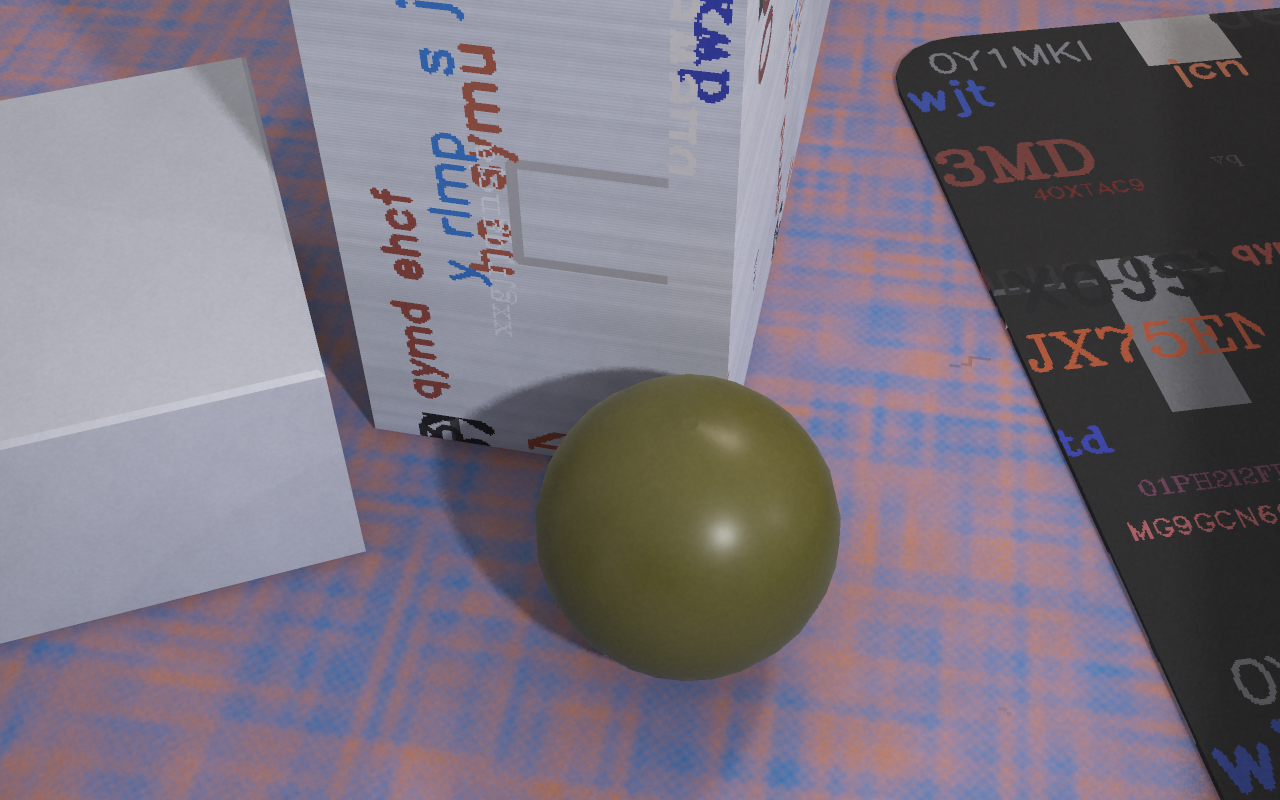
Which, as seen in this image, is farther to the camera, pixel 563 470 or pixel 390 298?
pixel 390 298

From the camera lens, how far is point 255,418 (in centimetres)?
20.5

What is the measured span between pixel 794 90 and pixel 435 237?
0.088 m

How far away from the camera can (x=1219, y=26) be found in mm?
331

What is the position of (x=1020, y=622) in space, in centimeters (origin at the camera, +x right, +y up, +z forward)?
(5.7, -3.4, 22.3)

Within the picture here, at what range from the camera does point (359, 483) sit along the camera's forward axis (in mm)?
243

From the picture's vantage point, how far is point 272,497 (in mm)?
217

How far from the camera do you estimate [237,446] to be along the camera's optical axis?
0.680ft

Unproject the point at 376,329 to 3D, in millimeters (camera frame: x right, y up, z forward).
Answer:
(-41, 11, 232)

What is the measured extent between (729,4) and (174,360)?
90 mm

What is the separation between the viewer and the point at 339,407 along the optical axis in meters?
0.254

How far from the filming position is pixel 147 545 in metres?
0.216

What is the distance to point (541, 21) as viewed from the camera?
18.5cm

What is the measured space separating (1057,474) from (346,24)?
0.133 m

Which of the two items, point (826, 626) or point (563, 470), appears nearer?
point (563, 470)

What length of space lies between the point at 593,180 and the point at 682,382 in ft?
0.098

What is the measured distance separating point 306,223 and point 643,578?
13.2cm

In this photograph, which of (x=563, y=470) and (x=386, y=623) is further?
(x=386, y=623)

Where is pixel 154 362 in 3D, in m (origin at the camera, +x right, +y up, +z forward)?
(-0.067, 0.005, 0.204)

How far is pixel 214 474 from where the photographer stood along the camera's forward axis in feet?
0.688

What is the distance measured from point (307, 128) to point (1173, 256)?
0.175 m
